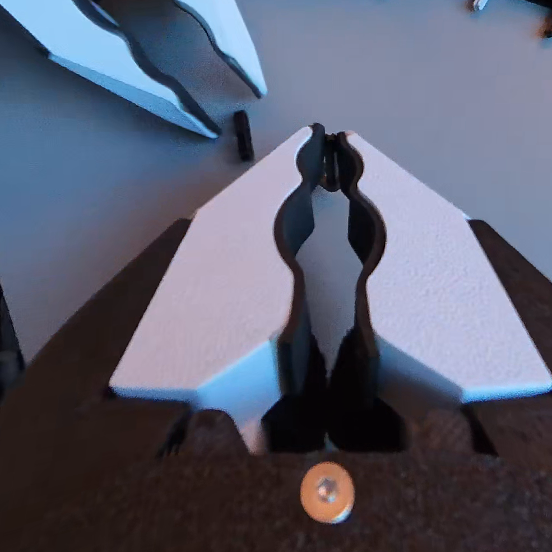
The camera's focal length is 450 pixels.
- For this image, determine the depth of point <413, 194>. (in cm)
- About 9.8 centimetres.
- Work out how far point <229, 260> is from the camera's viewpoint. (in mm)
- About 88 millimetres.
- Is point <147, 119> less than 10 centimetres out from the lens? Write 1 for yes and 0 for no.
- 0
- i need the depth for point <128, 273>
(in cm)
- About 8.9 centimetres.
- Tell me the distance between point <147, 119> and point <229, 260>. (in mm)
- About 144 millimetres.
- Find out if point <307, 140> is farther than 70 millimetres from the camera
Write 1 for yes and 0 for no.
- 1
